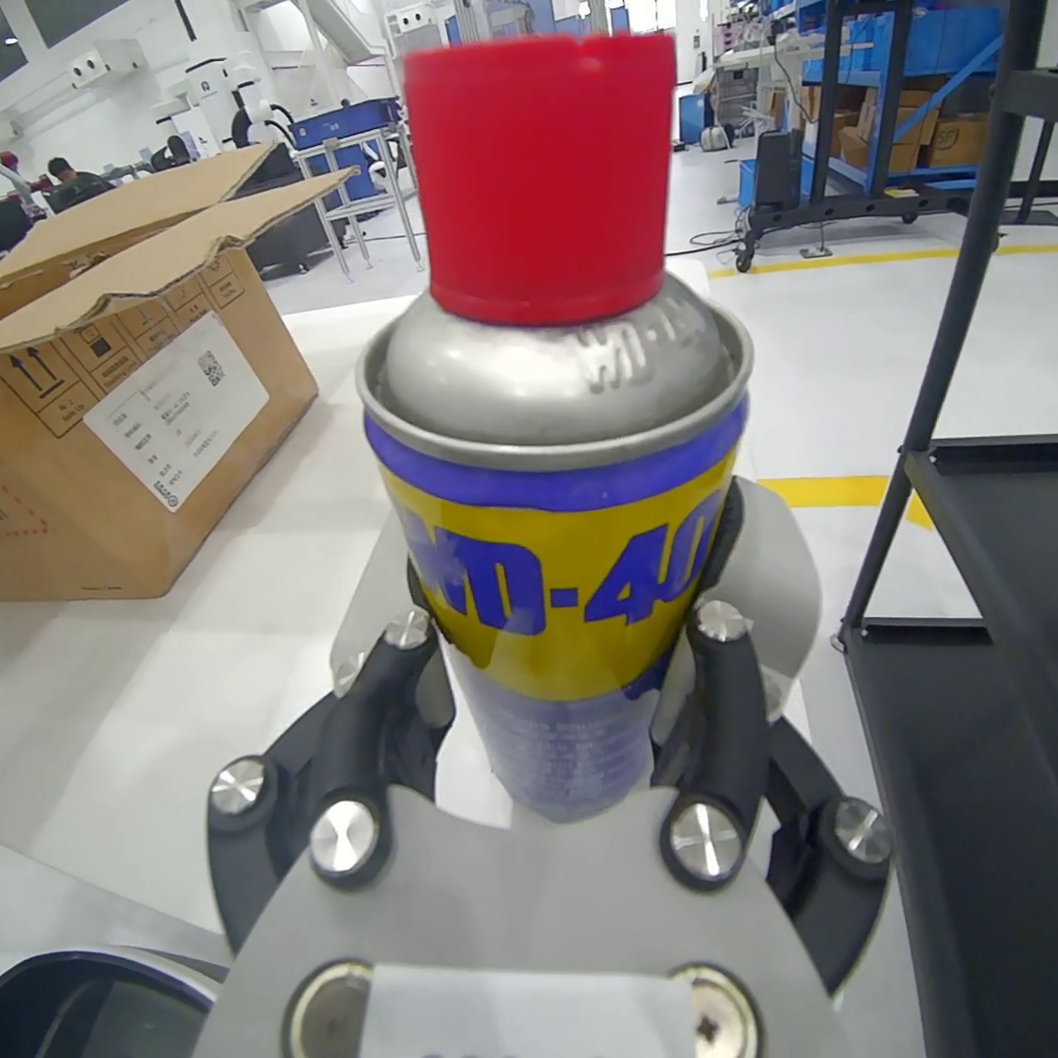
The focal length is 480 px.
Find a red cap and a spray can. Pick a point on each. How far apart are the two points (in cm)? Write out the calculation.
Red cap: at (542, 161), depth ≈ 5.1 cm
Spray can: at (552, 449), depth ≈ 6.0 cm
Offset across the image ≈ 3.1 cm
Depth offset = 6.0 - 5.1 = 0.9 cm
Total distance = √(offset across the image² + depth offset²) = √(3.1² + 0.9²) = 3.2 cm
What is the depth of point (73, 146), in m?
4.22
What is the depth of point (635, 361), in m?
0.06
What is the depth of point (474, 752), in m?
0.19
